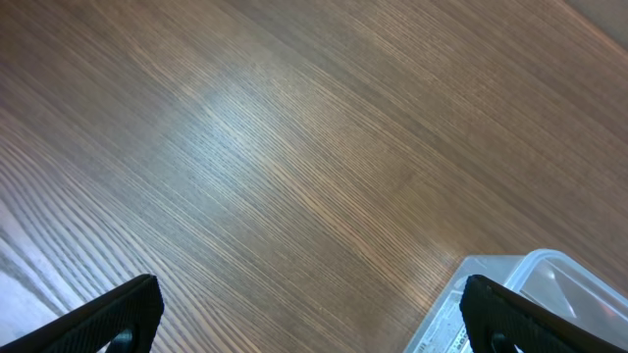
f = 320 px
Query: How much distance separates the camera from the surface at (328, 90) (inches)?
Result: 13.0
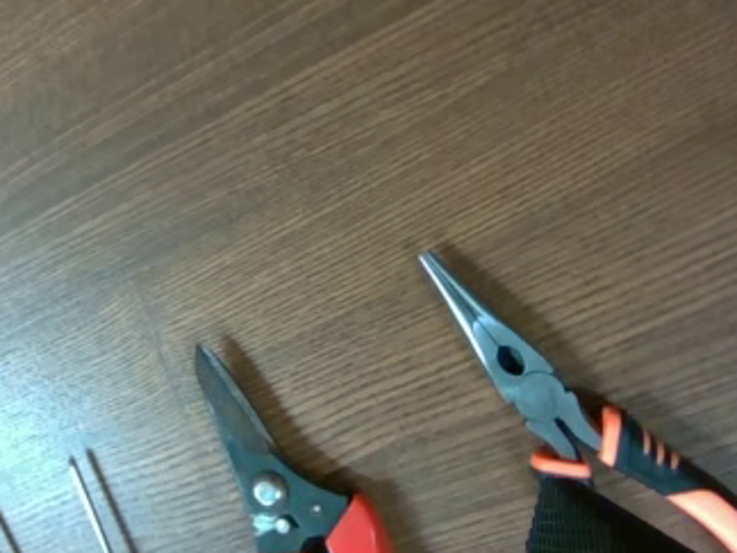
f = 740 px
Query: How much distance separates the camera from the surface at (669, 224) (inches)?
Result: 10.4
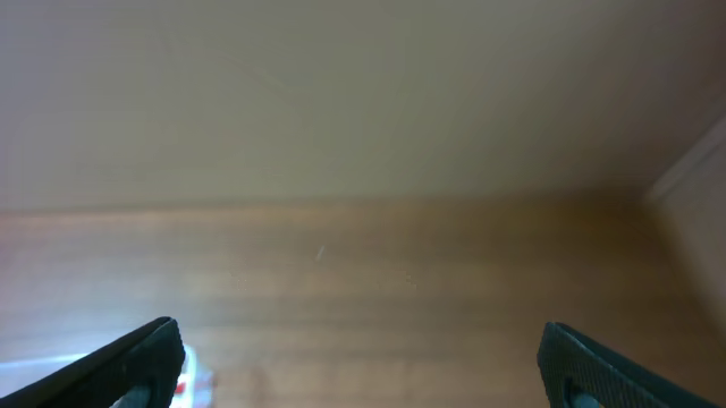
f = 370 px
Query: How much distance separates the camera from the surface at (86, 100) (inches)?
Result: 19.8
